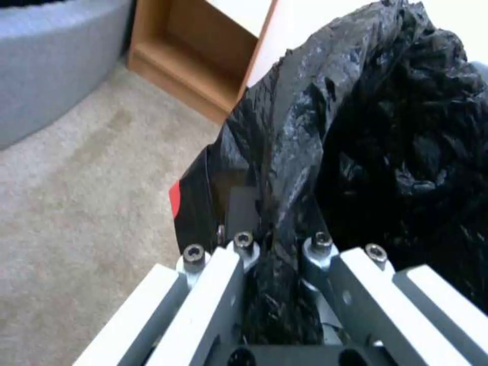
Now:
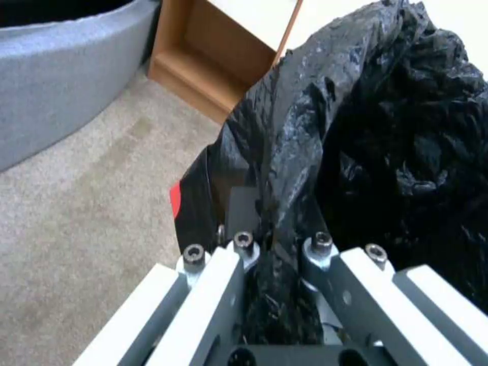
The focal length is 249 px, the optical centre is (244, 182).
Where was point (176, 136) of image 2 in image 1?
[157, 128]
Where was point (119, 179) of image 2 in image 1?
[95, 173]
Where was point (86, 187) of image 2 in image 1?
[58, 182]
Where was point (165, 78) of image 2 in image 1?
[145, 69]
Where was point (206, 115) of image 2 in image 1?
[189, 106]
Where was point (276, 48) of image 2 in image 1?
[258, 34]
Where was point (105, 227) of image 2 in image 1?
[80, 222]
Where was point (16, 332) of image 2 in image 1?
out of view
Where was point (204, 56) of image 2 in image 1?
[187, 46]
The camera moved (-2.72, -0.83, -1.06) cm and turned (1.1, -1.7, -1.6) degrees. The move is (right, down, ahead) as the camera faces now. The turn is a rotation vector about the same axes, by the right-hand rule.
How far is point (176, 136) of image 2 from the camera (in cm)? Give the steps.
Match in image 1: (157, 128)
Lens distortion: small, but non-square pixels can throw off triangulation
Estimated depth: about 76.4 cm
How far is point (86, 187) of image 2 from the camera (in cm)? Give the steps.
Match in image 1: (58, 182)
Lens distortion: small
Corrected for the turn = (58, 182) rotated by (-1.1, 1.7, 1.6) degrees = (69, 182)
Shift in x = 69 - 86 = -17 px
Pixels from centre = 69 - 244 = -175 px
Depth = (focal length * move right - pixels from centre * move ahead) / shift = (249 * (-2.72) - (-175) * (-1.06)) / (-17) = (-677.28 - 185.5) / (-17) = -862.78 / (-17) = 50.8 cm
